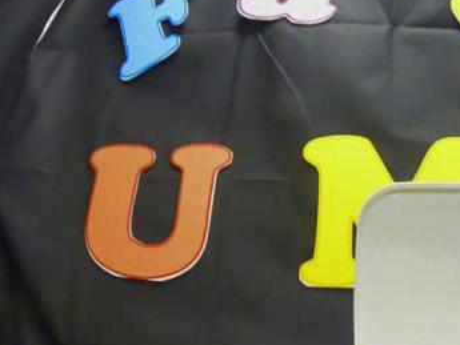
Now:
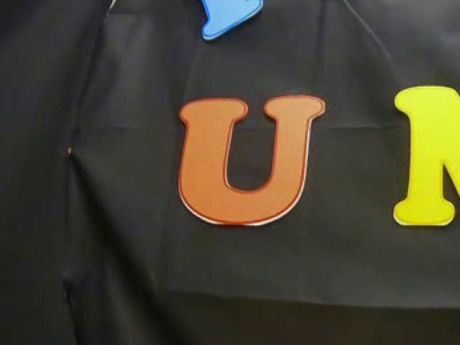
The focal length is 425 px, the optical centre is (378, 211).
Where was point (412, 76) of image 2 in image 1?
[325, 124]
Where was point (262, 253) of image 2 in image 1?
[164, 310]
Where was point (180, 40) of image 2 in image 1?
[99, 80]
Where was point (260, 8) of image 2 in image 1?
[178, 47]
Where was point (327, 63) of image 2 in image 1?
[239, 108]
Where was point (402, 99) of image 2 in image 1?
[311, 149]
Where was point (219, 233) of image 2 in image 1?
[123, 287]
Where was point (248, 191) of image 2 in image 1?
[151, 244]
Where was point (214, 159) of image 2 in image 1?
[119, 209]
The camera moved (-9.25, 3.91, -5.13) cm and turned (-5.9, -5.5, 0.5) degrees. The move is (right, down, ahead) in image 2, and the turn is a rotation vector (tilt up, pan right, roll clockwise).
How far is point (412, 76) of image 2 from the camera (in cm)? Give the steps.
Match in image 1: (325, 124)
Lens distortion: too large to triangulate
Estimated depth: about 78.2 cm
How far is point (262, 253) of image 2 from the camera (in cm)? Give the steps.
Match in image 1: (164, 310)
Lens distortion: too large to triangulate
Estimated depth: about 74.3 cm
